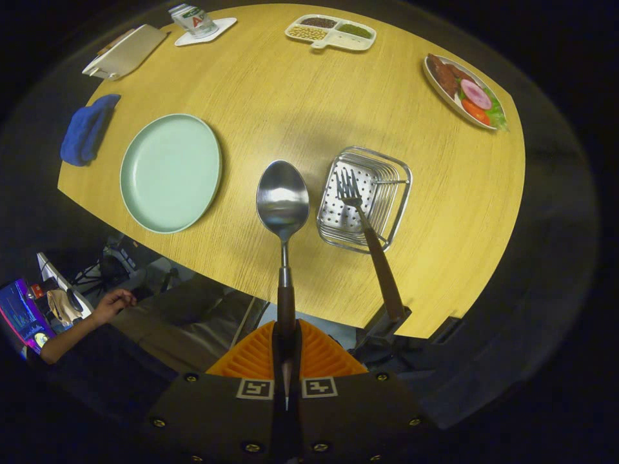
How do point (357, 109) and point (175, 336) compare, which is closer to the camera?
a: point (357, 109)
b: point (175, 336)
a
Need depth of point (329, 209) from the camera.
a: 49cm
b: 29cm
b
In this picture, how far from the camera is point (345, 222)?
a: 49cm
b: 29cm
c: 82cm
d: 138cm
b
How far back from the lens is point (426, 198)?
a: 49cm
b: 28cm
b
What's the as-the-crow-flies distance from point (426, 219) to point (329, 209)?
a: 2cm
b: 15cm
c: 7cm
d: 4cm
b
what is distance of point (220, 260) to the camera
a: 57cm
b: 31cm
b
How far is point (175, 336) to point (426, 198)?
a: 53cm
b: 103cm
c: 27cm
a
